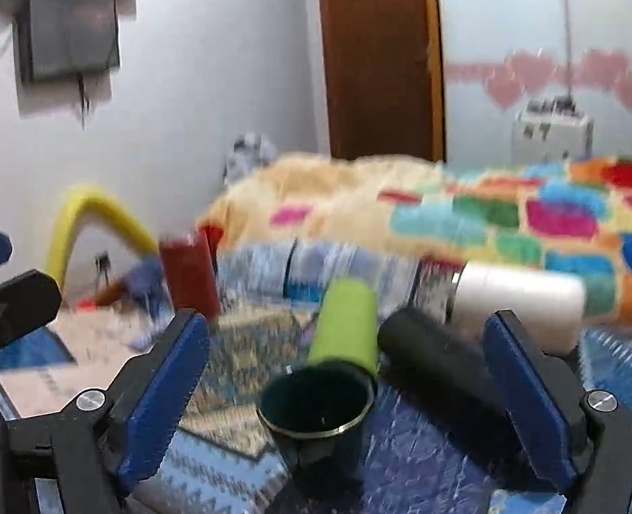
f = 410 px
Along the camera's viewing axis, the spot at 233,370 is 426 mm out.
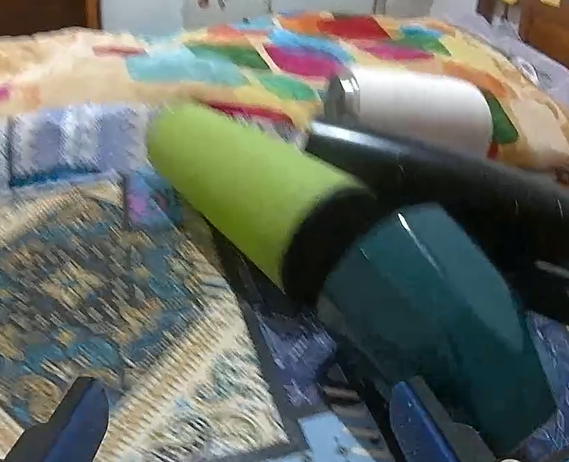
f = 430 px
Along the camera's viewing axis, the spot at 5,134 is 421 mm out.
